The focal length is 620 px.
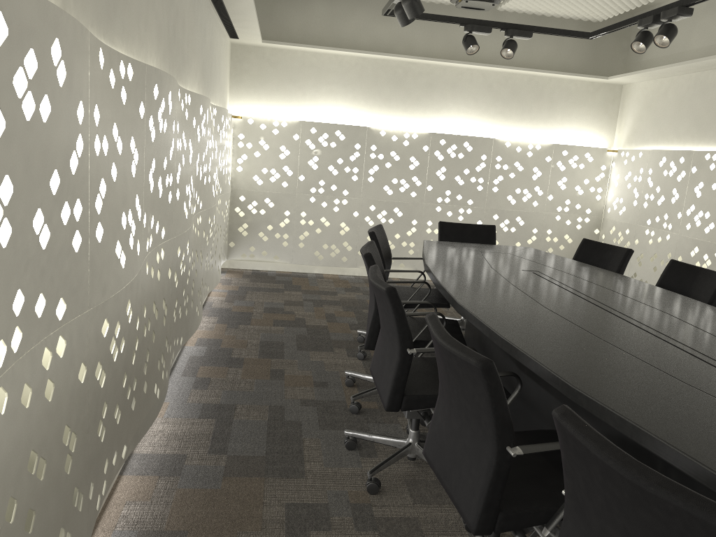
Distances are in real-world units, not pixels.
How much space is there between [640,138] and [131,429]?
512cm

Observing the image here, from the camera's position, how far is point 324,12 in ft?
18.1

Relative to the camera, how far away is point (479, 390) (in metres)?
1.46

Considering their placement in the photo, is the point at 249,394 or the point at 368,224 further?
the point at 368,224

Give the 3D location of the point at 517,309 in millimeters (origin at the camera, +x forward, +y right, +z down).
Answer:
(2352, 606, 155)

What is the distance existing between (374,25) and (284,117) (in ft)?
3.78

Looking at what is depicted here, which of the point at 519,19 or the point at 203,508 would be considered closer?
the point at 203,508

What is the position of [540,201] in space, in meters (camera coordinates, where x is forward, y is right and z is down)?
(5.94, 1.74, -0.64)

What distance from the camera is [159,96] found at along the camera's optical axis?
84.3 inches

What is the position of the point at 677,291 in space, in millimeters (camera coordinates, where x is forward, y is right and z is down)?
(3284, 1690, 120)

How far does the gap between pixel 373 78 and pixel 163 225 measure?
3.65 meters

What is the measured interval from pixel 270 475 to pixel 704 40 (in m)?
4.70

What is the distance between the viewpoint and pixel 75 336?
4.76 feet

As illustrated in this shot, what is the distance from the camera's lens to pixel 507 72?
5.78 meters

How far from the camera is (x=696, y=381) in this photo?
1693 millimetres

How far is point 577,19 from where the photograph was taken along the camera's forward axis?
5.78 metres

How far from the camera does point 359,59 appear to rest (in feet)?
18.4

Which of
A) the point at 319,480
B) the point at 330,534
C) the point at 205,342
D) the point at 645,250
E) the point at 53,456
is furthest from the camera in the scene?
the point at 645,250

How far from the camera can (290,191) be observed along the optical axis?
222 inches

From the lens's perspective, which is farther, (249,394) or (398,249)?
(398,249)

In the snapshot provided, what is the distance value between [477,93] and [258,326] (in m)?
3.20

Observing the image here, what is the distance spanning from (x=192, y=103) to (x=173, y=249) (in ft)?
2.70

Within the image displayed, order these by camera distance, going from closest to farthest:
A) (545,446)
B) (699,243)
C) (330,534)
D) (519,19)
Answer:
(545,446)
(330,534)
(699,243)
(519,19)
